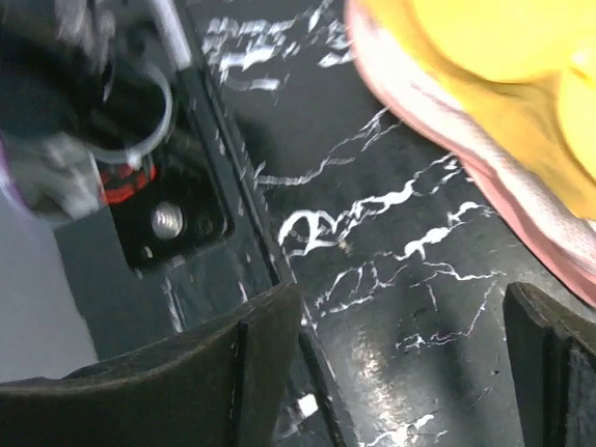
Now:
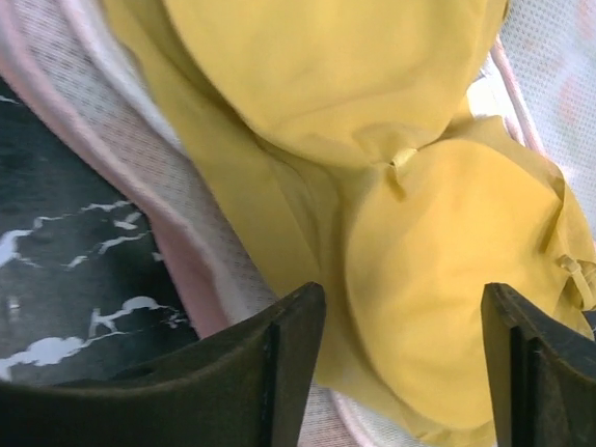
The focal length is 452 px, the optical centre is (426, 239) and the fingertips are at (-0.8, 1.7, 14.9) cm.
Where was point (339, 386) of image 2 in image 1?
[589, 214]
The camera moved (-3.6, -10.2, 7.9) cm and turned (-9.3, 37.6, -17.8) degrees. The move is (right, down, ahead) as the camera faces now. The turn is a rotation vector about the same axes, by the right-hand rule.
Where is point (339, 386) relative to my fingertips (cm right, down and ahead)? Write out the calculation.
Same point in image 1: (589, 214)
Lens distortion: small
Without the rotation = (589, 214) rotated by (9.3, -37.6, 17.8) degrees = (298, 143)
Disparity in y = 143 - 386 = -243 px
Pixels from centre = 143 - 239 = -96 px
Depth = (focal length * move down - pixels from centre * move ahead) / disparity = (452 * (-10.2) - (-96) * 7.9) / (-243) = (-4610.4 - (-758.4)) / (-243) = -3852 / (-243) = 15.9 cm
Right of the camera = (x - centre x) * depth / focal length = (339 - 426) * 15.9 / 452 = -3.1 cm
Down from the camera = (y - centre y) * depth / focal length = (386 - 239) * 15.9 / 452 = 5.2 cm
Offset = (right, down, depth) - fingertips = (-3.1, 5.2, 15.9) - (-0.8, 1.7, 14.9) = (-2.3, 3.5, 1.0) cm
Between the fingers? no
